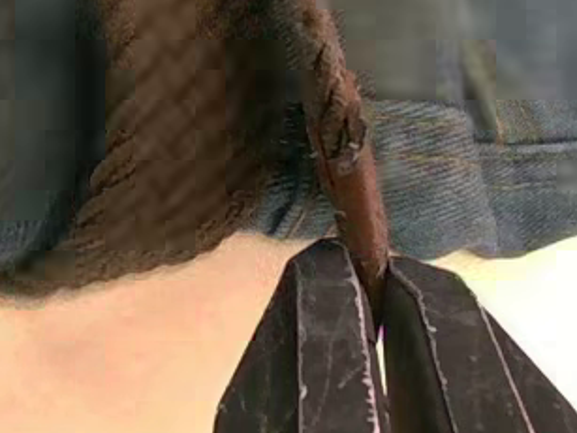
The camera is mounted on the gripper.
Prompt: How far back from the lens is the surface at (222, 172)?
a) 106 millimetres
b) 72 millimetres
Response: a

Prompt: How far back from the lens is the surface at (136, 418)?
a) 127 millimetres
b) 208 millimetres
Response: a

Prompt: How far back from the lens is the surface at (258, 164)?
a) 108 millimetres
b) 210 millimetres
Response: a

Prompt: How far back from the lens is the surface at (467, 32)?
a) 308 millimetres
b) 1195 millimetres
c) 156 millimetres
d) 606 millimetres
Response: c

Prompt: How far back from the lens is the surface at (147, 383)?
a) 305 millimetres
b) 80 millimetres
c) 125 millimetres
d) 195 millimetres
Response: c

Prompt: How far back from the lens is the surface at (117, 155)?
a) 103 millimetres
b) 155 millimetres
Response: a

